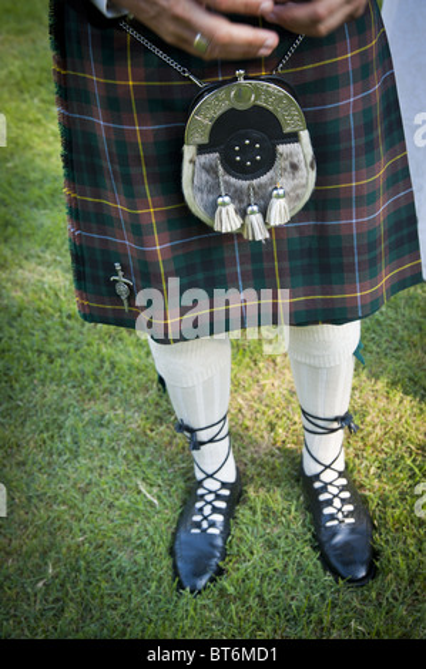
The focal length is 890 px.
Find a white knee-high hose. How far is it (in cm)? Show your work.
Location: (324, 386)
Opposite edges: (324, 325), (324, 478)
Apparent size = 478 - 325 = 153 px
Physical size ≈ 25.5 cm
Depth = focal length · physical size / apparent size = 890 · 25.5 / 153 = 148.3 cm
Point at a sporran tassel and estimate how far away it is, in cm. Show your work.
Location: (278, 208)
Opposite edges: (277, 224), (279, 187)
Apparent size = √((279 - 277)² + (224 - 187)²) = 37 px
Physical size ≈ 5.2 cm
Depth = focal length · physical size / apparent size = 890 · 5.2 / 37 = 125.1 cm
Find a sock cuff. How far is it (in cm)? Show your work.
Location: (191, 360)
Opposite edges: (156, 365), (230, 355)
Apparent size = √((230 - 156)² + (365 - 355)²) = 75 px
Physical size ≈ 12.3 cm
Depth = focal length · physical size / apparent size = 890 · 12.3 / 75 = 146.0 cm
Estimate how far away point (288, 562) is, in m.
1.582
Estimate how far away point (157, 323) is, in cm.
132.9
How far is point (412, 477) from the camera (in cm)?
168.0
